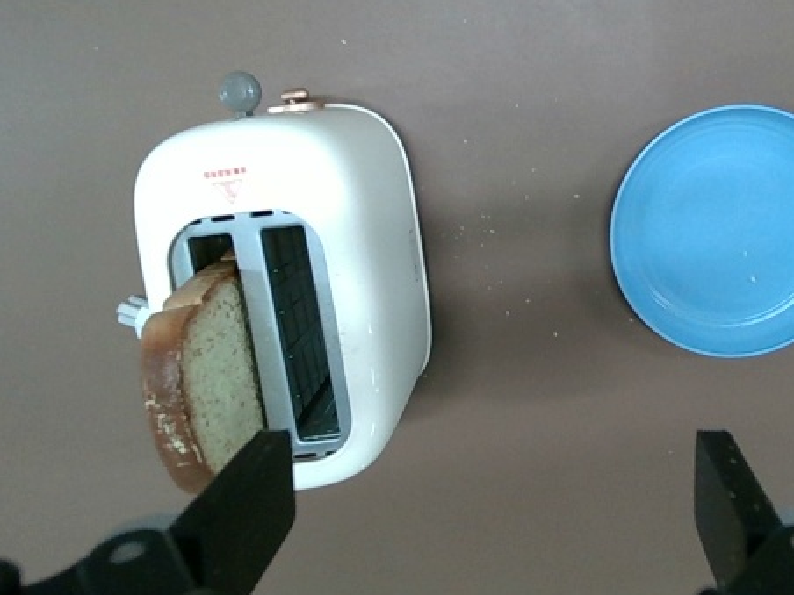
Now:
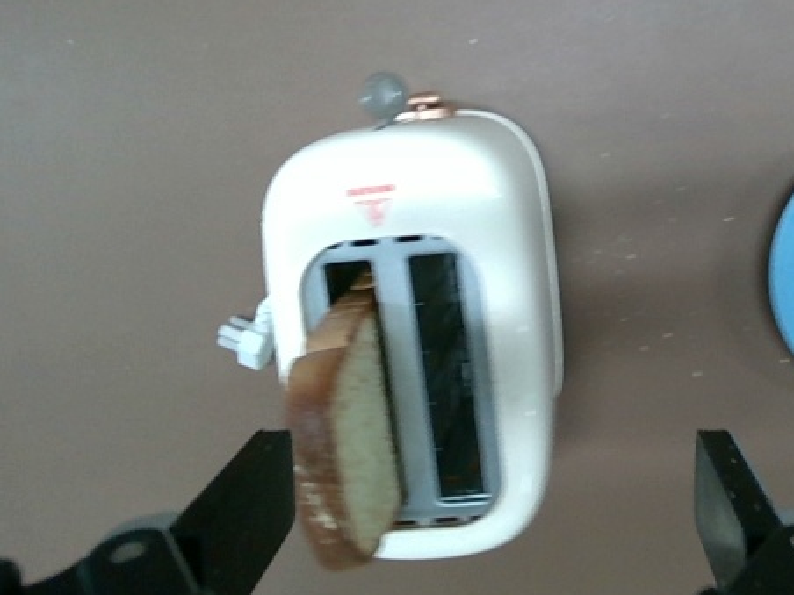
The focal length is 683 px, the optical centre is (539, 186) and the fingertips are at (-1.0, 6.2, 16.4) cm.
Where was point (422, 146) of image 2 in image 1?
[269, 134]
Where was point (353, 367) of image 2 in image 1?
[208, 322]
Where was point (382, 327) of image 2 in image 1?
[242, 291]
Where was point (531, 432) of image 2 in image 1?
[376, 377]
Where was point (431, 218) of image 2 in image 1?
[278, 195]
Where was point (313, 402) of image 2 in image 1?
[166, 348]
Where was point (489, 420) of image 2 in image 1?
[337, 368]
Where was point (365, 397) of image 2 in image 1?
[221, 348]
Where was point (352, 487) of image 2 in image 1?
[204, 420]
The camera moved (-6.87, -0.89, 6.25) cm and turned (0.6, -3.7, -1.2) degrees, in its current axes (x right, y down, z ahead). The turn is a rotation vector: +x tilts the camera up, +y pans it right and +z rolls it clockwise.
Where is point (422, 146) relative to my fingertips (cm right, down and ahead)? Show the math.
Match in image 1: (269, 134)
Lens distortion: small
With the camera's turn undone = (269, 134) rotated by (-0.6, 3.7, 1.2) degrees = (320, 137)
Shift in x = 320 - 422 = -102 px
Pixels from centre = 320 - 539 = -219 px
Depth = (focal length * move right - pixels from centre * move ahead) / shift = (683 * (-6.87) - (-219) * 6.25) / (-102) = (-4692.21 - (-1368.75)) / (-102) = -3323.46 / (-102) = 32.6 cm
Right of the camera = (x - centre x) * depth / focal length = (422 - 539) * 32.6 / 683 = -5.6 cm
Down from the camera = (y - centre y) * depth / focal length = (146 - 186) * 32.6 / 683 = -1.9 cm
From the fingertips = (right, down, depth) - fingertips = (-5.6, -1.9, 32.6) - (-1.0, 6.2, 16.4) = (-4.6, -8.1, 16.2) cm
Would the fingertips close on that exact spot? no
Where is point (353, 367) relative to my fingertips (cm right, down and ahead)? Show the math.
Match in image 1: (208, 322)
Lens distortion: small
With the camera's turn undone = (208, 322) rotated by (-0.6, 3.7, 1.2) degrees = (258, 319)
Shift in x = 258 - 353 = -95 px
Pixels from centre = 258 - 539 = -281 px
Depth = (focal length * move right - pixels from centre * move ahead) / shift = (683 * (-6.87) - (-281) * 6.25) / (-95) = (-4692.21 - (-1756.25)) / (-95) = -2935.96 / (-95) = 30.9 cm
Right of the camera = (x - centre x) * depth / focal length = (353 - 539) * 30.9 / 683 = -8.4 cm
Down from the camera = (y - centre y) * depth / focal length = (367 - 186) * 30.9 / 683 = 8.2 cm
From the fingertips = (right, down, depth) - fingertips = (-8.4, 8.2, 30.9) - (-1.0, 6.2, 16.4) = (-7.4, 2.0, 14.5) cm
Would the fingertips close on that exact spot? no
